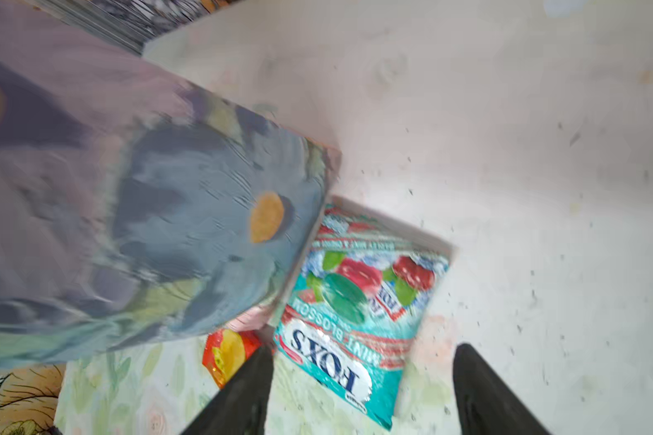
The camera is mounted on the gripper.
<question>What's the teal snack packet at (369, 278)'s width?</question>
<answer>117 millimeters</answer>
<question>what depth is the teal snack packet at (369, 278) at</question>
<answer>238 millimeters</answer>
